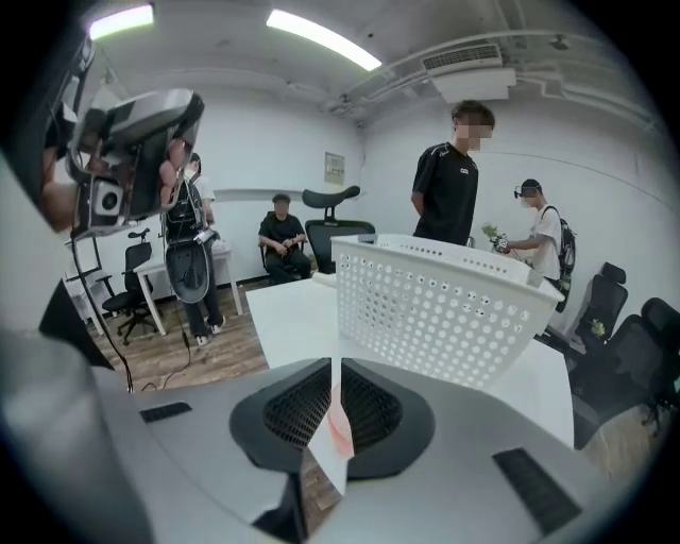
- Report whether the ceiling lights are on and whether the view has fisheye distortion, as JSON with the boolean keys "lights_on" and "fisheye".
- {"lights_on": true, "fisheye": true}
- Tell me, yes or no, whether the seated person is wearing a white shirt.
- No, the seated person is dressed in dark clothing.
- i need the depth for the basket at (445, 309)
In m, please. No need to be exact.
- 0.2 meters
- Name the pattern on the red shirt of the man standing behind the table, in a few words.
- His shirt is black, not red.
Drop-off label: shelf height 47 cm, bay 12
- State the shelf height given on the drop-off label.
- The shelf height on the label is 47 cm.
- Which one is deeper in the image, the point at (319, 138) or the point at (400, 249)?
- The point at (319, 138)
